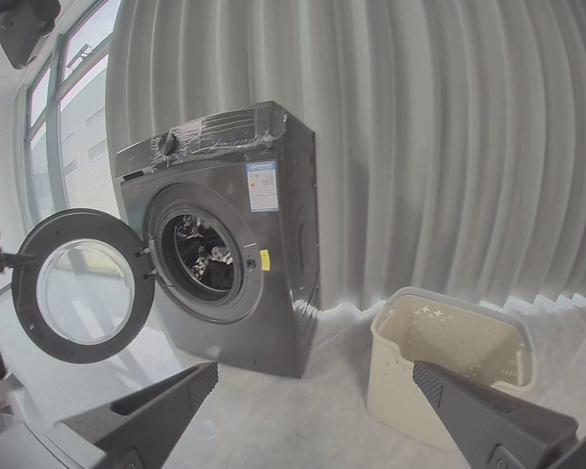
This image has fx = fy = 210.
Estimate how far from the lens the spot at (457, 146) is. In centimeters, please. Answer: about 66.2 cm
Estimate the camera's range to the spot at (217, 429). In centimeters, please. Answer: about 47.9 cm
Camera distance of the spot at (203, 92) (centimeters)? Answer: about 87.6 cm
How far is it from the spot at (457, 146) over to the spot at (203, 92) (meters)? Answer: about 1.131 m
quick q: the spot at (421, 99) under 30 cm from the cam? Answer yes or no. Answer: no
